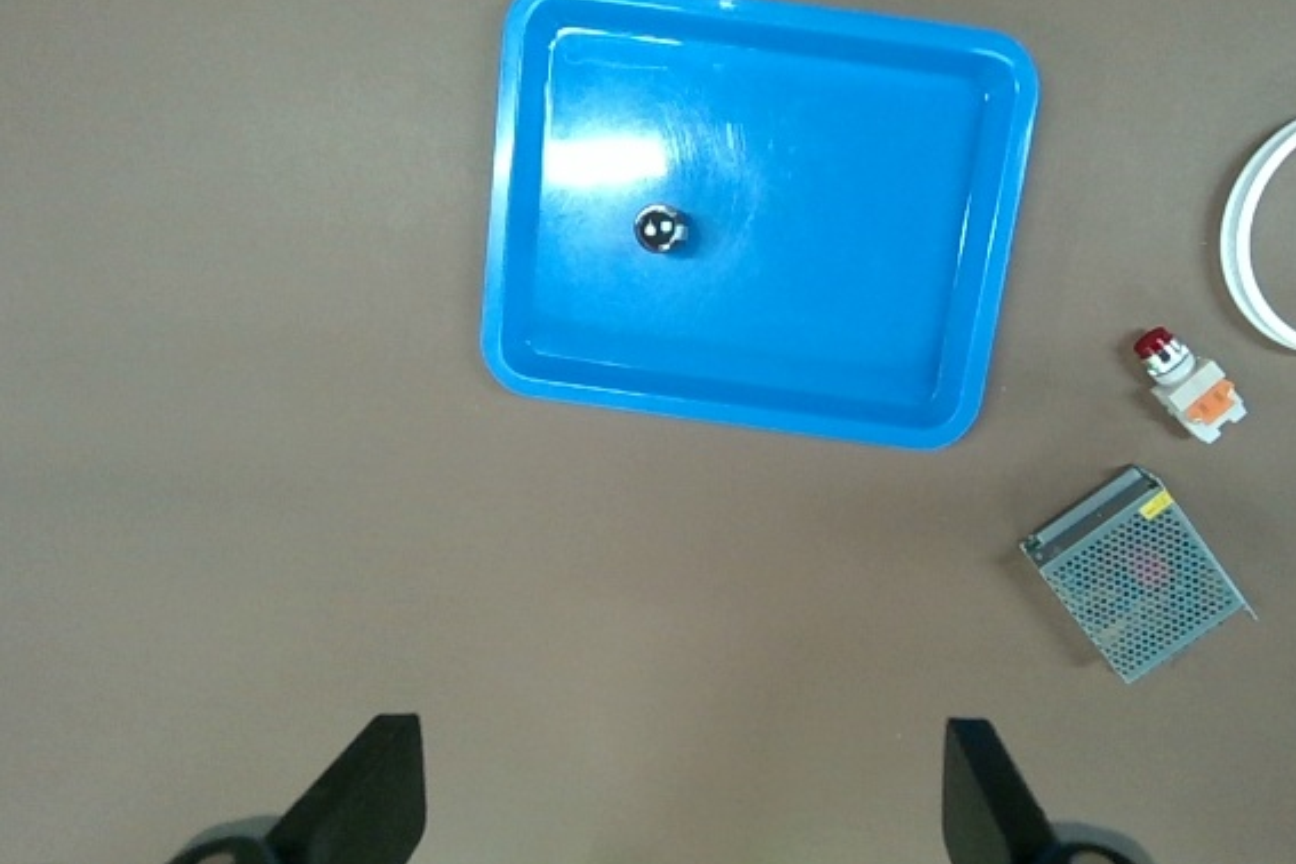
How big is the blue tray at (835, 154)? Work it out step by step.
Real size ≈ 33.1 cm
Edge pixels: (494, 177), (1008, 247)
Apparent size = √((1008 - 494)² + (247 - 177)²) = 519 px
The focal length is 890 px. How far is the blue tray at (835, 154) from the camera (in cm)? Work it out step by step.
Distance from the camera = focal length × real size / apparent size = 890 × 33.1 / 519 = 56.8 cm
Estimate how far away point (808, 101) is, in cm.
57.3
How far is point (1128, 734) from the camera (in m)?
0.664
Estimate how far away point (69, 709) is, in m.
0.680
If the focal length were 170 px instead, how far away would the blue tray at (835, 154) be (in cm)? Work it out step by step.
Distance from the camera = focal length × real size / apparent size = 170 × 33.1 / 519 = 10.8 cm
